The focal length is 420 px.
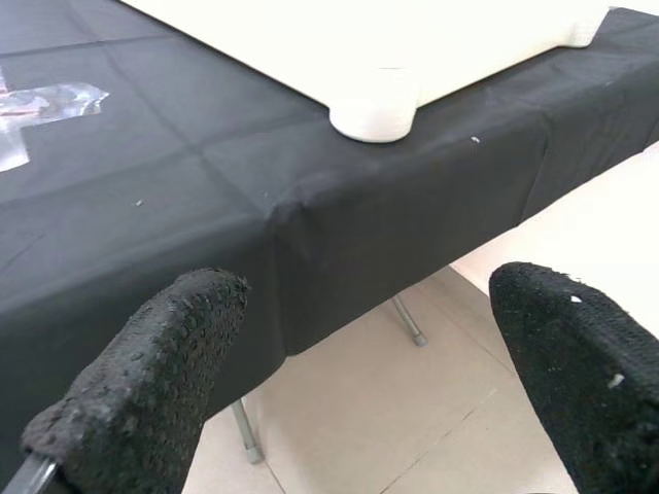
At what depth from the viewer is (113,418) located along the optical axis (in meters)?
0.06

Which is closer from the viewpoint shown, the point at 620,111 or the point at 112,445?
the point at 112,445

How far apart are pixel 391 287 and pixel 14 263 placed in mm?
200

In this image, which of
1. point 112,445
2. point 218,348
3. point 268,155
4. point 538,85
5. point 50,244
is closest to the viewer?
point 112,445

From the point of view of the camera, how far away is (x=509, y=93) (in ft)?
1.07

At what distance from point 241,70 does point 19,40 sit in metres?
0.18

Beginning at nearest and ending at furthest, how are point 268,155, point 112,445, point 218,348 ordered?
1. point 112,445
2. point 218,348
3. point 268,155

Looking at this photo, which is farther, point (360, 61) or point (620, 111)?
point (620, 111)

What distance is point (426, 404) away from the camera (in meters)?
0.86

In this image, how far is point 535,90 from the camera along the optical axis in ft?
1.09

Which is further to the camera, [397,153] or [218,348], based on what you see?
[397,153]

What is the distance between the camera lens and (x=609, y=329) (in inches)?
2.70

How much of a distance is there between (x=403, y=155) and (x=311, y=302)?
0.330 ft

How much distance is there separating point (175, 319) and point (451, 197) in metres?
0.23

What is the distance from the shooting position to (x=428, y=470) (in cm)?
78.7

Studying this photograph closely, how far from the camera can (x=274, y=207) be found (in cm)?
20.5

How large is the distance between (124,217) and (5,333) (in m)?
0.07

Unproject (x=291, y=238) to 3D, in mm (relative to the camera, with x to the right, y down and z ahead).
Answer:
(-21, -5, 209)

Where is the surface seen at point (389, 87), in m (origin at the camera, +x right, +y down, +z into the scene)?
(0.031, -0.090, 0.236)

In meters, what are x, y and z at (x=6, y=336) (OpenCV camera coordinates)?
(-0.115, 0.031, 0.147)

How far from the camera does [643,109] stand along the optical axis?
1.255ft

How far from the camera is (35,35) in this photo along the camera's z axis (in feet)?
1.15

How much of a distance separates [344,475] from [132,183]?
2.418 feet
